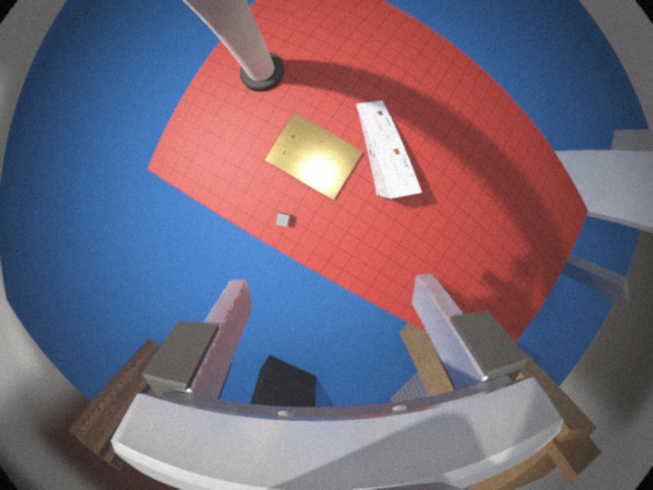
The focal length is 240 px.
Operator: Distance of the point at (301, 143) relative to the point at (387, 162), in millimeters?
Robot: 166 mm
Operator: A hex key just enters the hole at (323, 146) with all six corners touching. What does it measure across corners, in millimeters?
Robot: 24 mm
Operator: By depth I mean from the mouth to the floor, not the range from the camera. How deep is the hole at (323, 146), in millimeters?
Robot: 5 mm
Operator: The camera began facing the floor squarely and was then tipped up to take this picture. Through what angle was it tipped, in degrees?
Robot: 14 degrees
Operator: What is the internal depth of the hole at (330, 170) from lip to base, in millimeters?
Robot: 8 mm
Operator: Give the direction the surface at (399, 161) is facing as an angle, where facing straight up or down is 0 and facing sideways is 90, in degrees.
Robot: 28 degrees
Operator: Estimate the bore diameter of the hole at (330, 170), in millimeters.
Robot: 49 mm
